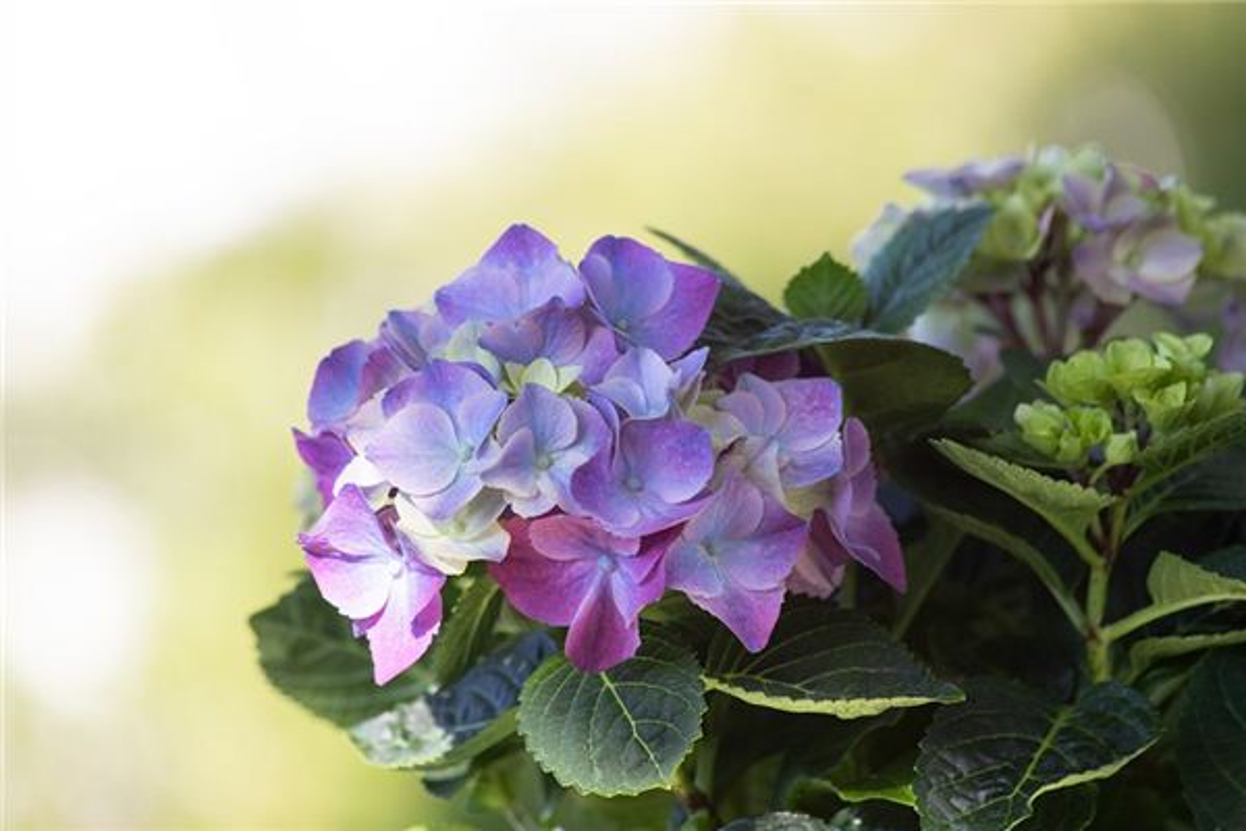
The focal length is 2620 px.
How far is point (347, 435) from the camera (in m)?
0.613
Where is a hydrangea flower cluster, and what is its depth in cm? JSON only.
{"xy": [578, 460], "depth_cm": 57.9}
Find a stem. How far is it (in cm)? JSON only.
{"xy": [1097, 626], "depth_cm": 66.1}
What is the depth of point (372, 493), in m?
0.601
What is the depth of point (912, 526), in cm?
72.7
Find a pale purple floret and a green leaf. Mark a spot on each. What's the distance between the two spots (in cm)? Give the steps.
Pale purple floret: at (374, 582), depth ≈ 60.8 cm
Green leaf: at (846, 356), depth ≈ 66.2 cm
Offset across the image ≈ 12.6 cm
Depth offset = 66.2 - 60.8 = 5.4 cm
Straight-line distance = √(offset across the image² + depth offset²) = √(12.6² + 5.4²) = 13.7 cm
